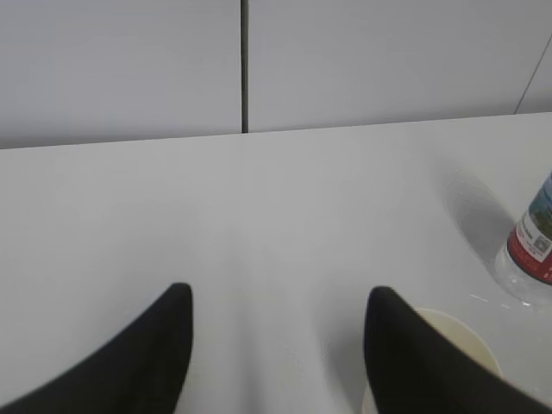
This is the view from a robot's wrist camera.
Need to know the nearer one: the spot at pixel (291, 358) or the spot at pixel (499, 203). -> spot at pixel (291, 358)
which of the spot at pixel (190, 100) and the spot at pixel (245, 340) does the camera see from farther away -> spot at pixel (190, 100)
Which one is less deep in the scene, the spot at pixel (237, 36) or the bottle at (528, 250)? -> bottle at (528, 250)
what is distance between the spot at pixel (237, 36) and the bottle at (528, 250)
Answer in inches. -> 13.9
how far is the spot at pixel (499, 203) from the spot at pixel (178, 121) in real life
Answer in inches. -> 15.2
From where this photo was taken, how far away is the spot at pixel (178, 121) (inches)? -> 21.0
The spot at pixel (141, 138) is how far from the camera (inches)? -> 21.3
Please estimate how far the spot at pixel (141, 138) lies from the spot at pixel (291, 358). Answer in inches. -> 13.6
